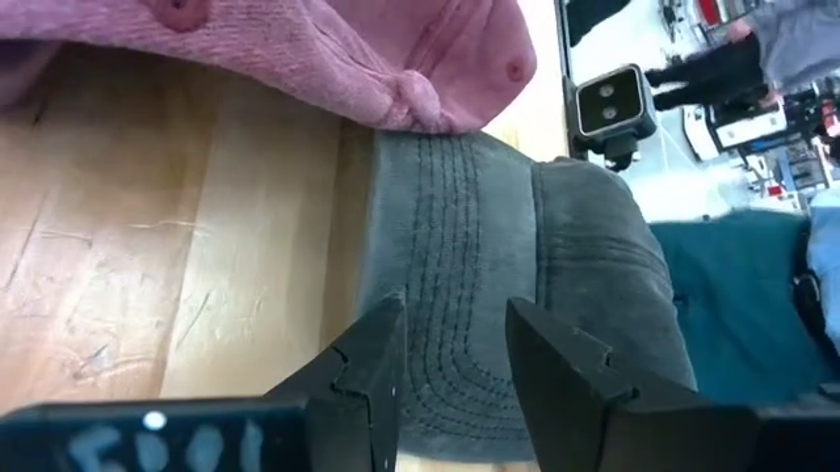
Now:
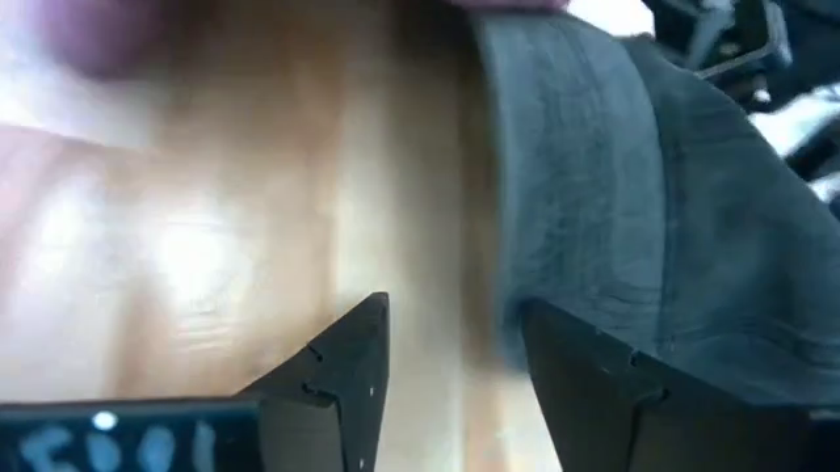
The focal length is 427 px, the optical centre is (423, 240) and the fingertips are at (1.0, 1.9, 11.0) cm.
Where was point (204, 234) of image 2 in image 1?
[46, 240]
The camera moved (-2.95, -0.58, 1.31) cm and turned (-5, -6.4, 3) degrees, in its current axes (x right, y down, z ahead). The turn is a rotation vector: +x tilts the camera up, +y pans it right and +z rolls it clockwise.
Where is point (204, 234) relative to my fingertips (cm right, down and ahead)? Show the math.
Same point in image 1: (46, 240)
Lens distortion: small
With the camera's turn undone = (46, 240) rotated by (5, 6.4, -3) degrees = (123, 221)
Parallax in x = 123 - 204 = -81 px
Pixels from centre = 123 - 423 = -300 px
Depth = (focal length · move right - pixels from centre · move ahead) / parallax = (427 · (-2.95) - (-300) · 1.31) / (-81) = (-1259.65 - (-393)) / (-81) = -866.65 / (-81) = 10.7 cm
Right of the camera = (x - centre x) · depth / focal length = (204 - 423) · 10.7 / 427 = -5.5 cm
Down from the camera = (y - centre y) · depth / focal length = (234 - 240) · 10.7 / 427 = -0.2 cm
Offset = (right, down, depth) - fingertips = (-5.5, -0.2, 10.7) - (1.0, 1.9, 11.0) = (-6.5, -2.1, -0.3) cm
Is that point where the fingertips would close? no
